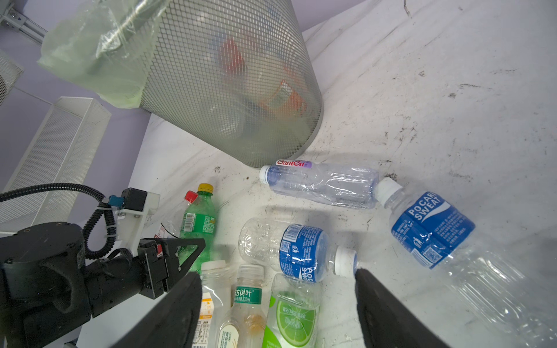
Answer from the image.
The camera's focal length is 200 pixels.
Query: A gripper sweeps horizontally across the image from the right edge to the left edge. Which does it pass first, the blue-labelled bottle at pixel x=292, y=248 or the green-labelled bottle at pixel x=200, y=215?
Result: The blue-labelled bottle.
Query: Is it correct to say that the blue-labelled bottle at pixel x=292, y=248 sits farther from the camera than the green-labelled bottle at pixel x=200, y=215?
Result: No.
